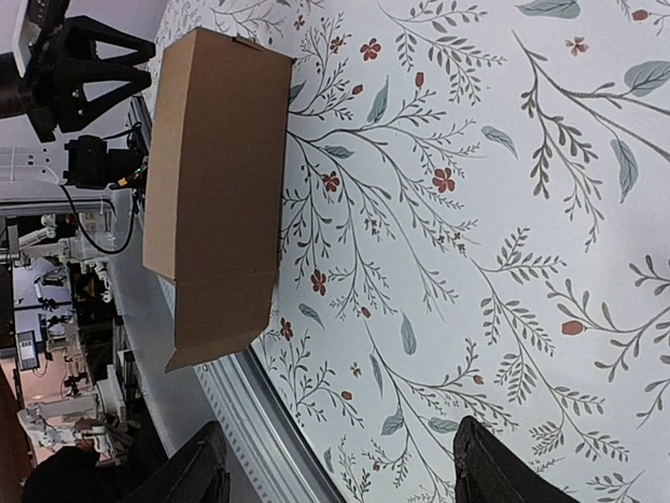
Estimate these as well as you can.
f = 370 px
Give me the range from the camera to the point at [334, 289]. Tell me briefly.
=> The camera is separated from the point at [334, 289] by 25.9cm.
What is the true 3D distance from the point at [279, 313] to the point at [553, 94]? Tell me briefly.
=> The real-world distance between the point at [279, 313] and the point at [553, 94] is approximately 25.9cm.
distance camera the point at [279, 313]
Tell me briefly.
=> The point at [279, 313] sits 31.0cm from the camera.
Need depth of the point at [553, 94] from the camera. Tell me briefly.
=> The depth of the point at [553, 94] is 14.2cm.
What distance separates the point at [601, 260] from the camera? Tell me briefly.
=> Seen from the camera, the point at [601, 260] lies at a depth of 13.4cm.
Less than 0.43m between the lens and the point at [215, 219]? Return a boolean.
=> true
